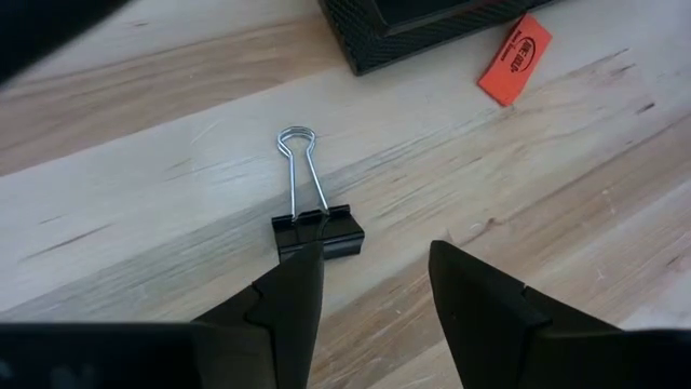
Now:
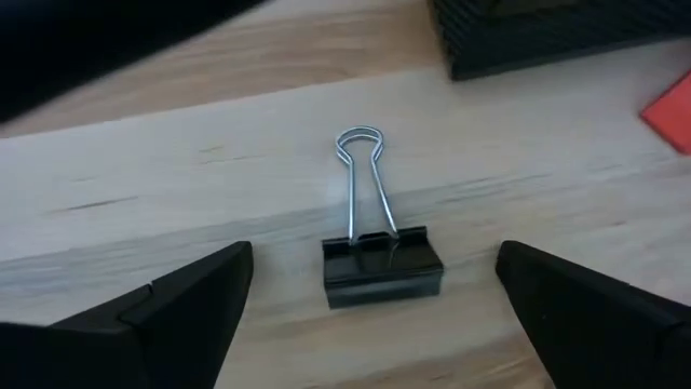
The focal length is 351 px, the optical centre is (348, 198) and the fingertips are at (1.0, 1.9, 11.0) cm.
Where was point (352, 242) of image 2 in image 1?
[294, 218]
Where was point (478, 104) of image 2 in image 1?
[378, 91]
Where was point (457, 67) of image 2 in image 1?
[359, 66]
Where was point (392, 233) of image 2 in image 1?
[324, 210]
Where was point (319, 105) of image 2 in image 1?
[256, 112]
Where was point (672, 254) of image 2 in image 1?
[508, 172]
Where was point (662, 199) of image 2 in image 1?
[497, 137]
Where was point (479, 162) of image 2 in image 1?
[386, 135]
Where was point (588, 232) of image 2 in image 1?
[461, 169]
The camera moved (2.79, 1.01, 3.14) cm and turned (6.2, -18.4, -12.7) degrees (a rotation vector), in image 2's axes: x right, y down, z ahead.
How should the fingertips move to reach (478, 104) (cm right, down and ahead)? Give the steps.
Same point in image 1: (378, 91)
Lens distortion: small
Without the rotation = (378, 91) rotated by (-6.2, 18.4, 12.7) degrees = (517, 146)
Shift in y = 146 - 104 = 42 px
Pixels from centre = 146 - 198 = -52 px
Depth = (focal length × move down - pixels from centre × move ahead) / shift = (351 × 1.01 - (-52) × 3.14) / 42 = (354.51 - (-163.28)) / 42 = 517.79 / 42 = 12.3 cm
Right of the camera = (x - centre x) × depth / focal length = (478 - 348) × 12.3 / 351 = 4.6 cm
Down from the camera = (y - centre y) × depth / focal length = (104 - 198) × 12.3 / 351 = -3.3 cm
From the fingertips = (right, down, depth) - fingertips = (4.6, -3.3, 12.3) - (1.0, 1.9, 11.0) = (3.6, -5.2, 1.3) cm
Between the fingers? no
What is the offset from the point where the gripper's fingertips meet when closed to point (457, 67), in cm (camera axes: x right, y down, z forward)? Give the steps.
Same point in image 1: (359, 66)
Lens distortion: small
Without the rotation = (359, 66) rotated by (-6.2, 18.4, 12.7) degrees = (501, 118)
Shift in y = 118 - 67 = 51 px
Pixels from centre = 118 - 198 = -80 px
Depth = (focal length × move down - pixels from centre × move ahead) / shift = (351 × 1.01 - (-80) × 3.14) / 51 = (354.51 - (-251.2)) / 51 = 605.71 / 51 = 11.9 cm
Right of the camera = (x - centre x) × depth / focal length = (457 - 348) × 11.9 / 351 = 3.7 cm
Down from the camera = (y - centre y) × depth / focal length = (67 - 198) × 11.9 / 351 = -4.4 cm
From the fingertips = (right, down, depth) - fingertips = (3.7, -4.4, 11.9) - (1.0, 1.9, 11.0) = (2.7, -6.3, 0.9) cm
Between the fingers? no
